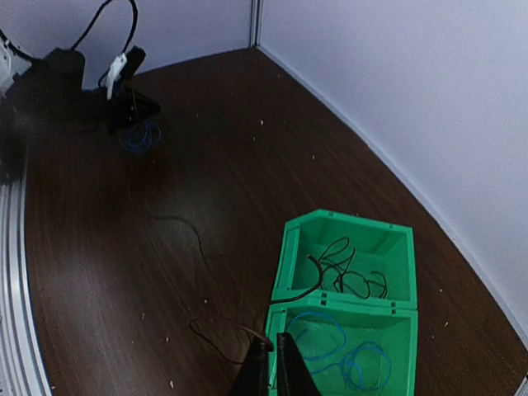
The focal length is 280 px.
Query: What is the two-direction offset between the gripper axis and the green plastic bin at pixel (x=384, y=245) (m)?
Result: It's 0.171 m right and 0.138 m down.
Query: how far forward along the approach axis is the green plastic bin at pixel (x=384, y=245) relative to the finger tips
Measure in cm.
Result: About 26.8 cm, forward only.
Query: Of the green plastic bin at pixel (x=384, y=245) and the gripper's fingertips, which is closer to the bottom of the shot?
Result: The gripper's fingertips are closer to the bottom edge than the green plastic bin at pixel (x=384, y=245).
